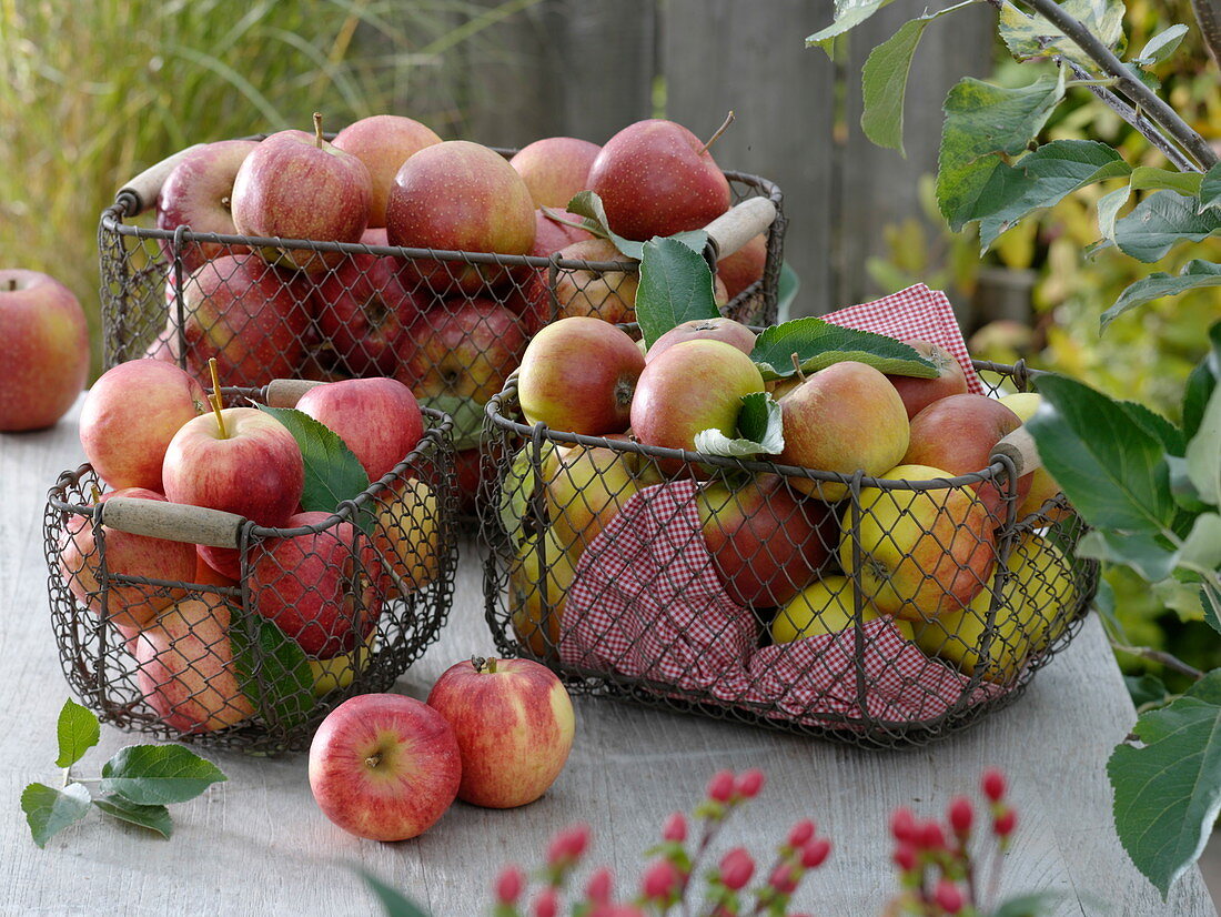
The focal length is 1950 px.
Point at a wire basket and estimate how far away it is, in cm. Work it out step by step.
Position in the image: (774, 582)
Endpoints: (486, 542), (1082, 615)
Apparent span = √((1082 − 486)² + (615 − 542)²) = 600 px
Real span ≈ 31.2 cm
Depth = focal length × real span ÷ apparent span = 1950 × 31.2 ÷ 600 = 101.4 cm
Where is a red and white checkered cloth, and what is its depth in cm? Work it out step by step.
Position in the image: (717, 636)
Endpoints: (571, 665), (980, 388)
Apparent span = √((980 − 571)² + (665 − 388)²) = 494 px
Real span ≈ 25.9 cm
Depth = focal length × real span ÷ apparent span = 1950 × 25.9 ÷ 494 = 102.2 cm
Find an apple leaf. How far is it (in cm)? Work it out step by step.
Position in the image: (831, 349)
Endpoints: (756, 343), (931, 363)
Apparent span = √((931 − 756)² + (363 − 343)²) = 176 px
Real span ≈ 9.4 cm
Depth = focal length × real span ÷ apparent span = 1950 × 9.4 ÷ 176 = 104.1 cm
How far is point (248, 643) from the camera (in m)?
0.980
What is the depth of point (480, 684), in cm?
97.6
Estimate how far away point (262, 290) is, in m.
1.248
